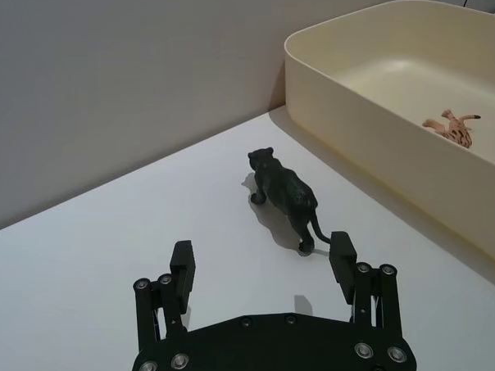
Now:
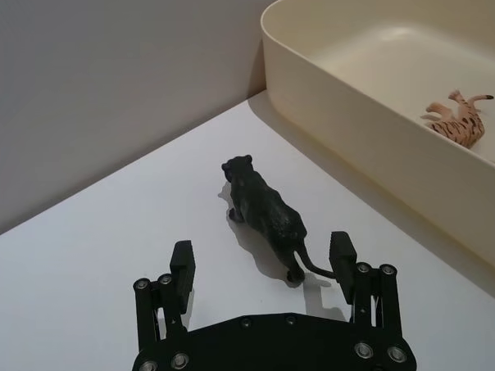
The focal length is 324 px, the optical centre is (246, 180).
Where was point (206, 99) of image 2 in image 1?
[233, 108]
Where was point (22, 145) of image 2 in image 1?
[89, 127]
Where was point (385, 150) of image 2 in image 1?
[384, 146]
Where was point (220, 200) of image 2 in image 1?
[242, 187]
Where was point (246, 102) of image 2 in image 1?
[267, 114]
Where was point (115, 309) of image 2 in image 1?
[153, 264]
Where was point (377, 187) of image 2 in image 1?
[378, 184]
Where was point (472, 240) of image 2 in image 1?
[457, 222]
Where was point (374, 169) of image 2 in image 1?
[375, 165]
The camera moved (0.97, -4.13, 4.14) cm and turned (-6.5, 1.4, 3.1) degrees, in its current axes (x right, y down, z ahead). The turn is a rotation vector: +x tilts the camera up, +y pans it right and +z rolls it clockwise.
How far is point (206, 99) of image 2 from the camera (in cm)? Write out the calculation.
In image 1: (233, 108)
Lens distortion: small
Corrected for the turn = (233, 108) rotated by (6.5, -1.4, -3.1) degrees = (219, 69)
Parallax in y = 69 − 99 = -30 px
Pixels from centre = 69 − 180 = -111 px
Depth = (focal length × move down − pixels from centre × move ahead) / parallax = (324 × (-4.13) − (-111) × 4.14) / (-30) = (-1338.12 − (-459.54)) / (-30) = -878.58 / (-30) = 29.3 cm
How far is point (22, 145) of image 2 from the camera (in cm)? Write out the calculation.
In image 1: (89, 127)
Lens distortion: small
Corrected for the turn = (89, 127) rotated by (6.5, -1.4, -3.1) degrees = (71, 97)
Parallax in x = 71 − 22 = 49 px
Pixels from centre = 71 − 246 = -175 px
Depth = (focal length × move right − pixels from centre × move ahead) / parallax = (324 × 0.97 − (-175) × 4.14) / 49 = (314.28 − (-724.5)) / 49 = 1038.78 / 49 = 21.2 cm
